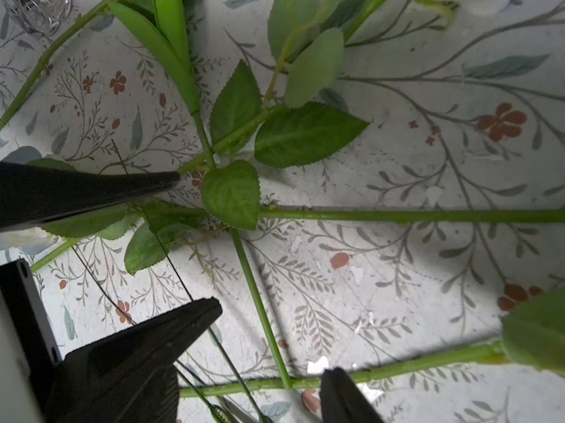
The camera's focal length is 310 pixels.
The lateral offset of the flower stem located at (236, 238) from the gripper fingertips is 1.1 centimeters to the left.
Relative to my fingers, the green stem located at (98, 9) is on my left.
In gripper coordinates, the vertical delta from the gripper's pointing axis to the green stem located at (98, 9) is 10.9 centimeters up.
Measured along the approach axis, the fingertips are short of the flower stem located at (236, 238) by 10.2 centimeters.
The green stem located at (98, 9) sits 23.6 centimeters from the camera.
